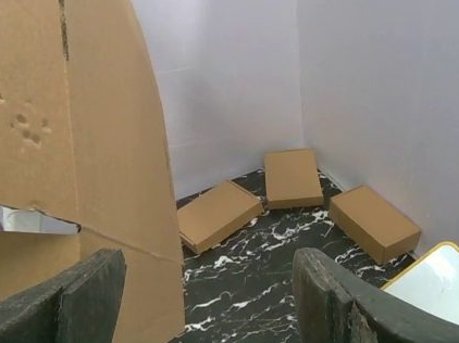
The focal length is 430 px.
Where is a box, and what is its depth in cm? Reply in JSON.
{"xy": [366, 216], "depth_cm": 90.5}
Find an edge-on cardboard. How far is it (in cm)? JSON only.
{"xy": [223, 210], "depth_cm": 101.3}
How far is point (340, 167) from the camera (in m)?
1.076
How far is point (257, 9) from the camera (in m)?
0.947
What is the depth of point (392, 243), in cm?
84.1
